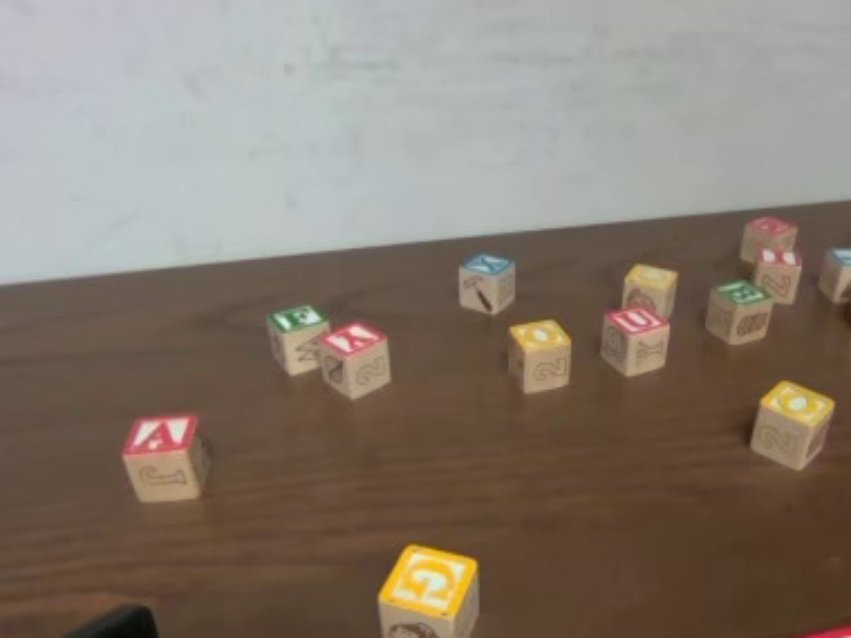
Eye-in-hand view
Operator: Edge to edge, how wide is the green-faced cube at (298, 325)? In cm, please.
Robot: Around 3.5 centimetres across.
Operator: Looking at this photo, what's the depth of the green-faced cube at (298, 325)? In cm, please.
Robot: Roughly 44.1 centimetres.
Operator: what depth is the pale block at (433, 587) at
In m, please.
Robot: 0.275 metres or so.
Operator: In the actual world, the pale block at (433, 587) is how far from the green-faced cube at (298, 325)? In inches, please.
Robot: Around 8.8 inches, point to point.
